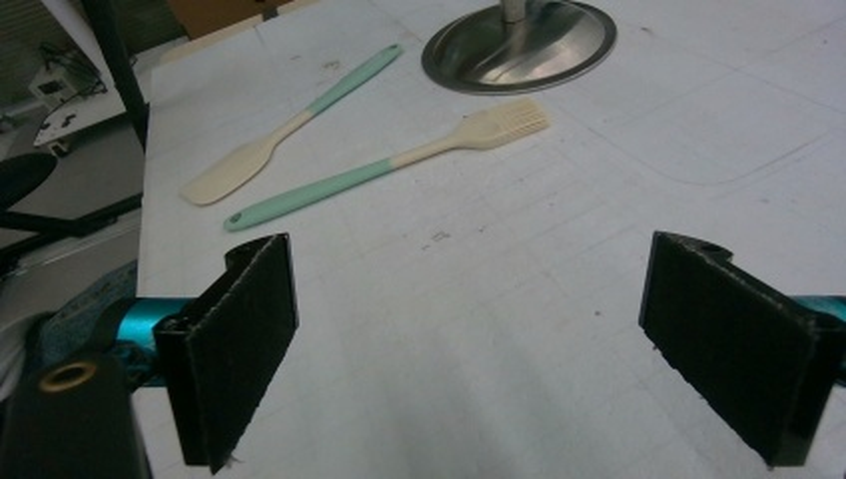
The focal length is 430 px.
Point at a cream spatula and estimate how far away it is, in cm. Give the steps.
Location: (511, 120)
Edge pixels: (234, 213), (541, 111)
Size in the image = √((541 - 234)² + (213 - 111)²) = 324 px
Real size ≈ 19.6 cm
Distance = focal length · real size / size in the image = 430 · 19.6 / 324 = 26.0 cm
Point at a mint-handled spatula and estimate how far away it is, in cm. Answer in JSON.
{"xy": [242, 164], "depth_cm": 30.4}
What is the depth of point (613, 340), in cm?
16.8
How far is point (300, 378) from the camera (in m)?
0.186
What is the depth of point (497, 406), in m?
0.161
